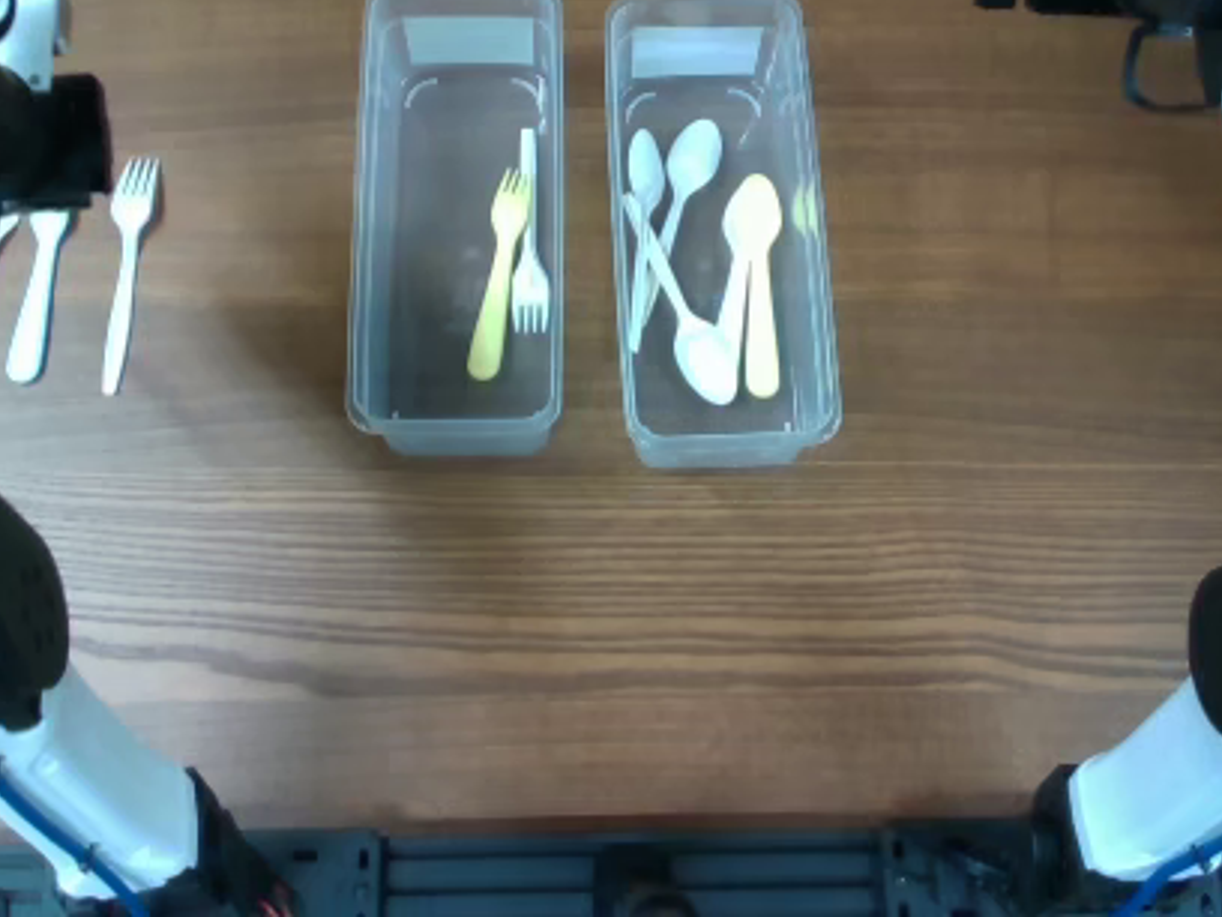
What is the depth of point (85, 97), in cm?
72.9
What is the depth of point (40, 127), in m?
0.696
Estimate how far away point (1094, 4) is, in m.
0.673
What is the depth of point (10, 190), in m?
0.716
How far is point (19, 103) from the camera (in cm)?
66.7
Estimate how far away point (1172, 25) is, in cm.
53.1
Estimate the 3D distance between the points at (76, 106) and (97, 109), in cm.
1.1
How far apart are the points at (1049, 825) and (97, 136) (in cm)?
61.6
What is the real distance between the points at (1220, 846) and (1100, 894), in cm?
7.6
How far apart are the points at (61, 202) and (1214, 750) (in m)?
0.620
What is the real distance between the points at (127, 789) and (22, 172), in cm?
31.3
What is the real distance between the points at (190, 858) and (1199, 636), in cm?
47.3
